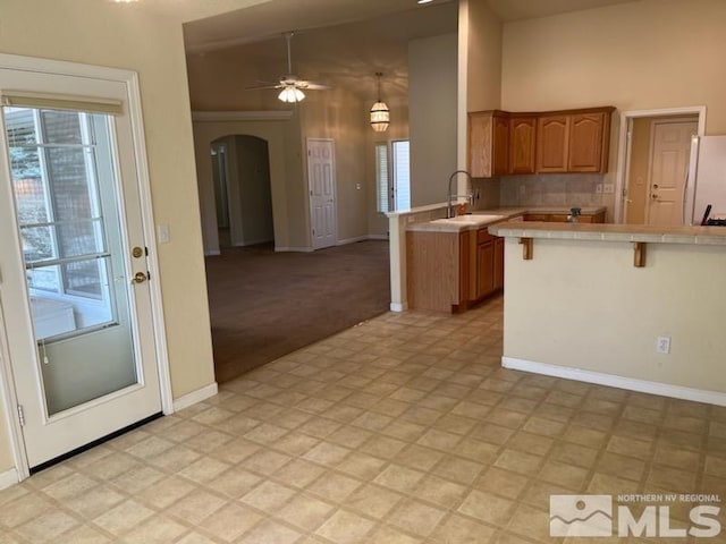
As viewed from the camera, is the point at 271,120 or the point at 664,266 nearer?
the point at 664,266

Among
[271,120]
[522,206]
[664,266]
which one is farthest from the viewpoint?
[271,120]

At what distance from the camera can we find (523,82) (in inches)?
272

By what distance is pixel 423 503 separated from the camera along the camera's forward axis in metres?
2.33

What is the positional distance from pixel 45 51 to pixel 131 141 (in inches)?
22.3

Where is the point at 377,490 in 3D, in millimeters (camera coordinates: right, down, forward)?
(65, 996, 2438)

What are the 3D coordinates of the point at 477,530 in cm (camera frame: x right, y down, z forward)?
(46, 104, 214)

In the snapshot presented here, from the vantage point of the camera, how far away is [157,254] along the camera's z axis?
316 centimetres

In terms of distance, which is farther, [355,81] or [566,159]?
[355,81]

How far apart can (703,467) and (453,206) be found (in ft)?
13.3

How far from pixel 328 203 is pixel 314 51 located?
2.86 meters

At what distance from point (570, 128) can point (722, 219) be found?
210 centimetres

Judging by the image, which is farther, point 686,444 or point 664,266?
point 664,266

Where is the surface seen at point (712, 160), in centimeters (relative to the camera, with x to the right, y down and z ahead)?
(361, -115, 552)

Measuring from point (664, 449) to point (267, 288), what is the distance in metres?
5.13

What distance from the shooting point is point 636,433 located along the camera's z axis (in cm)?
287

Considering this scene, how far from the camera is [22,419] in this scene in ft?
8.56

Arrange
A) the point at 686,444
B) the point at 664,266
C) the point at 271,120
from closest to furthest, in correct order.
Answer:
the point at 686,444
the point at 664,266
the point at 271,120

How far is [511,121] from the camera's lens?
21.8ft

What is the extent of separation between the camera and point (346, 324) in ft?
16.8

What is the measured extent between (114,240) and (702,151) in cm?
567

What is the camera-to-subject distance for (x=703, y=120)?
601 cm

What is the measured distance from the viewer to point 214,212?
9.98 metres
